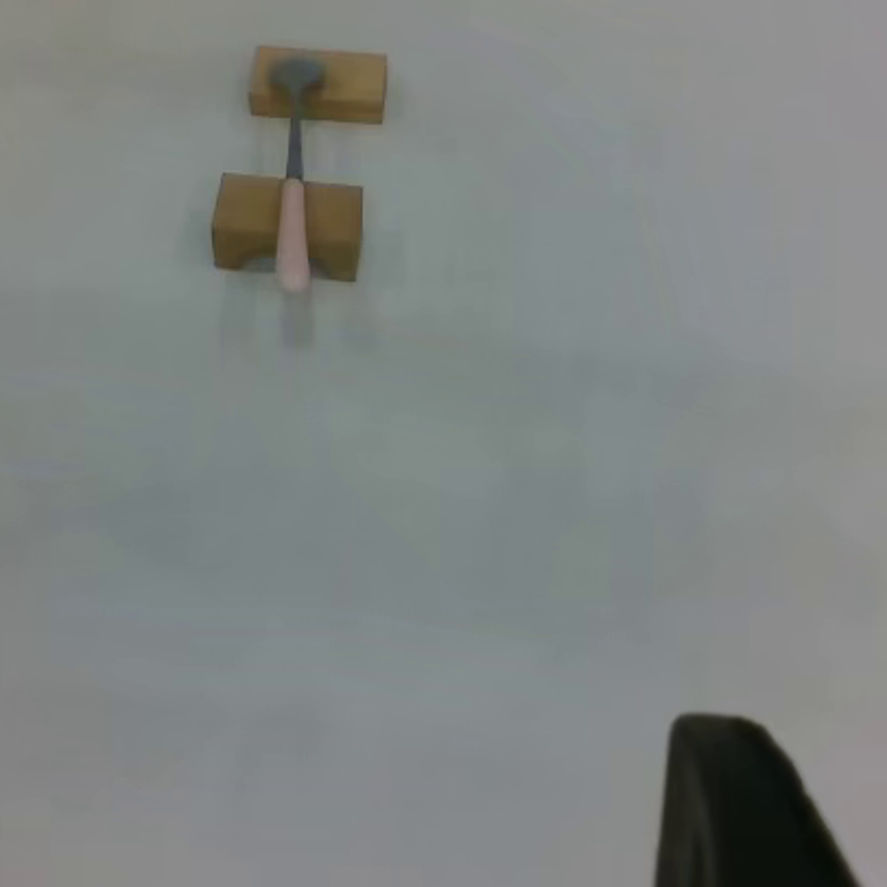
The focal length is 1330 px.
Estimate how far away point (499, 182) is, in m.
0.500
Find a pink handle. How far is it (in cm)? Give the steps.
Position in the image: (293, 258)
Edges: (292, 180), (292, 291)
Span in pixels = 291 − 180 = 111 px
Physical span ≈ 4.0 cm
Depth = focal length × physical span ÷ span in pixels = 1330 × 4.0 ÷ 111 = 47.9 cm
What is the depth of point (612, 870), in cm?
38.4
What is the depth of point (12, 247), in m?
0.483
